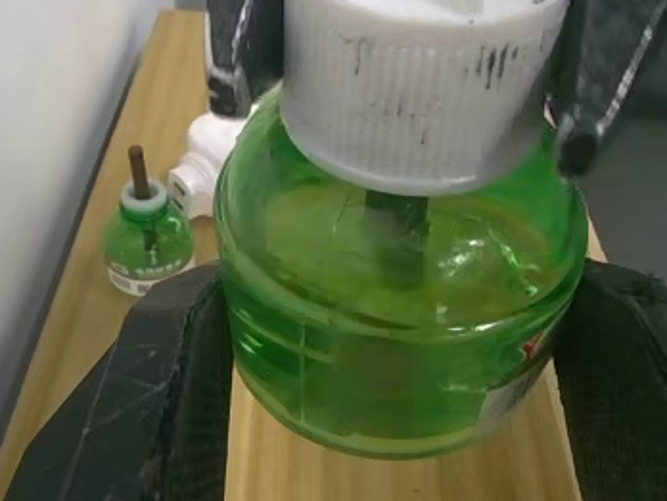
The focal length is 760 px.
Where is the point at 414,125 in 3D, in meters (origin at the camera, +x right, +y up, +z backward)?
(0.006, 0.010, -0.060)

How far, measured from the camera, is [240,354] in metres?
0.090

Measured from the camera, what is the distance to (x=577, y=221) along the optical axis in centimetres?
8.1

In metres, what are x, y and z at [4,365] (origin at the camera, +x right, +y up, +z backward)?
(-0.162, -0.056, -0.370)

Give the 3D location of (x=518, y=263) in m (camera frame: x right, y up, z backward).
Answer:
(0.018, -0.001, -0.076)

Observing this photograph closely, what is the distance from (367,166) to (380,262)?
0.012 meters

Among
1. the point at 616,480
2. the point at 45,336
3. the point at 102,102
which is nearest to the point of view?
the point at 616,480

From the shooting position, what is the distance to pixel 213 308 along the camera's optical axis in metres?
0.083

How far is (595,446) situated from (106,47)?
1.577 feet

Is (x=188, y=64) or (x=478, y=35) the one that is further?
(x=188, y=64)

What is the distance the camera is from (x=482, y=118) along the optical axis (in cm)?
6.0

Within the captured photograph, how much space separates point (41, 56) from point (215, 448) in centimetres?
35.6

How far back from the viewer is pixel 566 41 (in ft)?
0.205

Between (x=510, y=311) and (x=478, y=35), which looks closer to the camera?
(x=478, y=35)

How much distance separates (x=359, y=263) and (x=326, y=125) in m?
0.015

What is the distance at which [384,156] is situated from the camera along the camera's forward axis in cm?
6.3

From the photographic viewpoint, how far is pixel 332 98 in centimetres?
6.2

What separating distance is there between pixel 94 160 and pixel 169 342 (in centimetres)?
45.6

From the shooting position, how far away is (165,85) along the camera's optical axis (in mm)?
503

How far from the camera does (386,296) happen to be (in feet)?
0.241

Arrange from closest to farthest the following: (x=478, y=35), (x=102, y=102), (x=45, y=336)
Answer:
(x=478, y=35) → (x=45, y=336) → (x=102, y=102)

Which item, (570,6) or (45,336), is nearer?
(570,6)
